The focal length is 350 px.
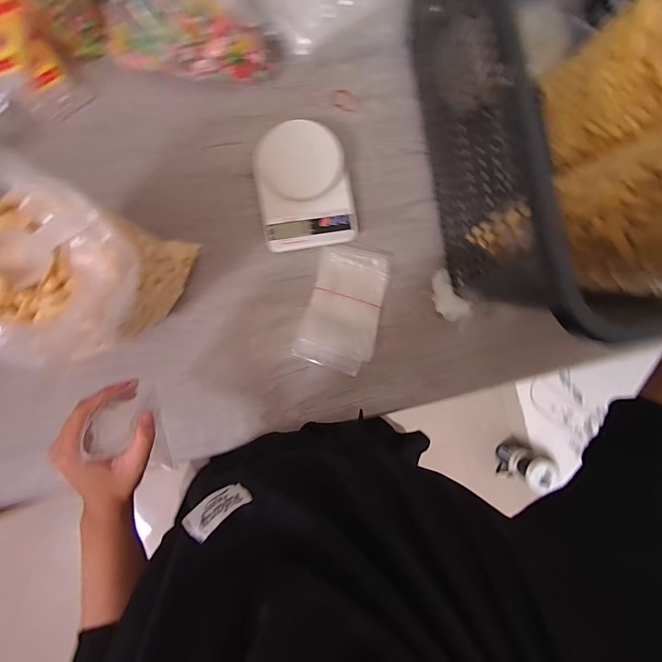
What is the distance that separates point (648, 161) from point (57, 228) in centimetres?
53.1

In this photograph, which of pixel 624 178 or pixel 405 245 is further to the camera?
pixel 405 245

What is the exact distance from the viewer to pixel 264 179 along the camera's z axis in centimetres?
49.8

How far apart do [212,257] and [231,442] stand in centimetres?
26.5

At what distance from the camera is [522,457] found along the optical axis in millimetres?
1164

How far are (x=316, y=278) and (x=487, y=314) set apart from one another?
0.263m

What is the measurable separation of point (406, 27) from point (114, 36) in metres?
0.419

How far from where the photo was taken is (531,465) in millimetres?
1105

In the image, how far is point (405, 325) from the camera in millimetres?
514

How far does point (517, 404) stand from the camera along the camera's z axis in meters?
1.250

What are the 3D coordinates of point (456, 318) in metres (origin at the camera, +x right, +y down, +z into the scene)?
(0.190, -0.021, 0.520)

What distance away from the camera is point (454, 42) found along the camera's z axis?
1.660ft

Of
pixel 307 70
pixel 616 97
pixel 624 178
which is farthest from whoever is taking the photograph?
pixel 307 70

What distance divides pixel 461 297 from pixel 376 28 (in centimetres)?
42.1

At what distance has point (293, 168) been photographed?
496 mm

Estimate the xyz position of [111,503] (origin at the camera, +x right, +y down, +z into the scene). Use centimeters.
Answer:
(-19.5, 15.2, 33.2)

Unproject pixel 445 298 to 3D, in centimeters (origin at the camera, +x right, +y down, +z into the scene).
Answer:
(17.2, -5.0, 51.8)

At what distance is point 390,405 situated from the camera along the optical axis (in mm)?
517

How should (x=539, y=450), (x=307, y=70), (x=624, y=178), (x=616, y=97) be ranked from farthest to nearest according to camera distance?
(x=539, y=450) > (x=307, y=70) > (x=616, y=97) > (x=624, y=178)

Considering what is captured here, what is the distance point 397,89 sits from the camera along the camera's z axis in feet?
1.705

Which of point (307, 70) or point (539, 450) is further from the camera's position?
point (539, 450)

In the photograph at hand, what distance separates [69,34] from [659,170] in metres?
0.721

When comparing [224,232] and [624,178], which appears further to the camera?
[224,232]
